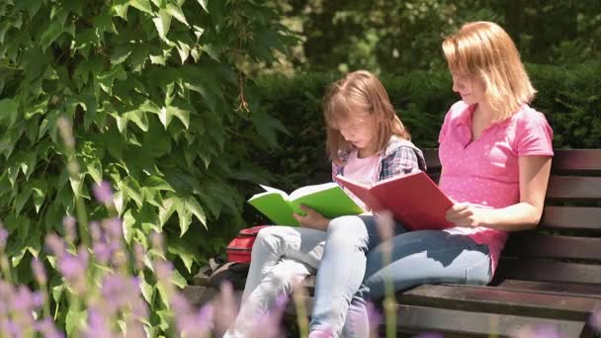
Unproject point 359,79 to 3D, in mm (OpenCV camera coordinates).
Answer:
(222, -338, 7504)

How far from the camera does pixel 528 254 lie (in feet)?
24.1

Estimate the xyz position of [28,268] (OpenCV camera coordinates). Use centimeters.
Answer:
(-108, 40, 791)

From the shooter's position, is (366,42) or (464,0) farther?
(366,42)

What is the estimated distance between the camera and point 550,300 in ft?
19.1

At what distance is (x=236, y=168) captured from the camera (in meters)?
8.66

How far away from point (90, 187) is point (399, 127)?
4.06 feet

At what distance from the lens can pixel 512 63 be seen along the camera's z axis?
6.89m

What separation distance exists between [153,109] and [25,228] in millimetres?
684

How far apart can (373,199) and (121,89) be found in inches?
59.7

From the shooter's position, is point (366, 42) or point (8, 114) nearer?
point (8, 114)

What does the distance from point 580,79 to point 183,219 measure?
1.69 metres

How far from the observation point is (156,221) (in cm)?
779

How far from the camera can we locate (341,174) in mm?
7785

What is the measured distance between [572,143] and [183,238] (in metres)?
1.65

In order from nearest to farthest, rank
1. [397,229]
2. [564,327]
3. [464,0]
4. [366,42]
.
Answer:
1. [564,327]
2. [397,229]
3. [464,0]
4. [366,42]

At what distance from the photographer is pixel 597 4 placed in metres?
14.7

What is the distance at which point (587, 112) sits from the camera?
795cm

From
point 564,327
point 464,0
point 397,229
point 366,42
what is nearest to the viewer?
point 564,327

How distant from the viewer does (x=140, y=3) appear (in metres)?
7.34

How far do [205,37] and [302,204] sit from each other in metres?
1.23

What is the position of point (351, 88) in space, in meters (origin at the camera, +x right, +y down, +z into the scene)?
(0.19, -0.30, 7.41)
